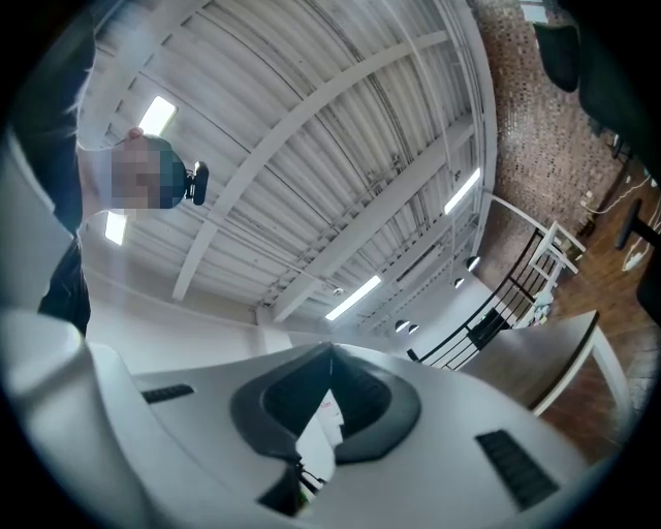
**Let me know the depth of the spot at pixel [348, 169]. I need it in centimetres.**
roughly 177.8 cm

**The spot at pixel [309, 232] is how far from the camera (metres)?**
roughly 2.132 m

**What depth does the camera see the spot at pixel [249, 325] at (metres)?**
roughly 2.263 m

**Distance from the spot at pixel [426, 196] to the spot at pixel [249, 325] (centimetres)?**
roughly 396.9 cm

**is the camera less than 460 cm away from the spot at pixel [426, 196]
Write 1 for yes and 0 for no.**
1

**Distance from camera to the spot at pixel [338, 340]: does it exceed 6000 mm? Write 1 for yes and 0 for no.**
0

